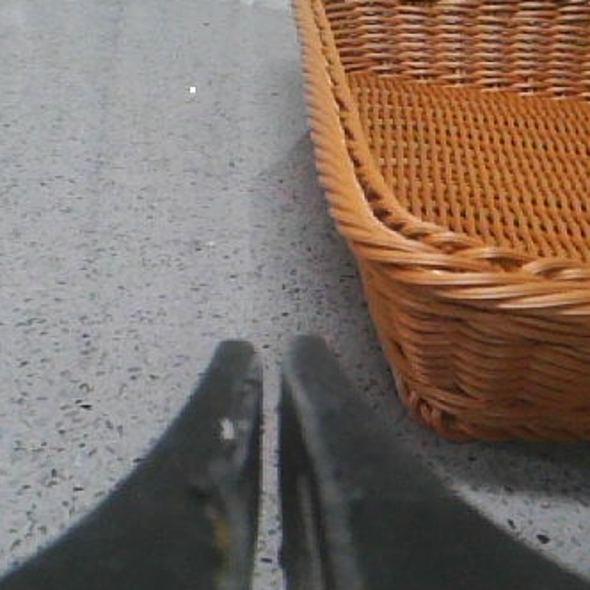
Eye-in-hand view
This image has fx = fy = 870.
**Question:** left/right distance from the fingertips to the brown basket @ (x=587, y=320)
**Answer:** right 6.7 cm

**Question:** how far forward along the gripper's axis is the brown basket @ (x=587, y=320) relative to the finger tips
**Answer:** approx. 6.4 cm

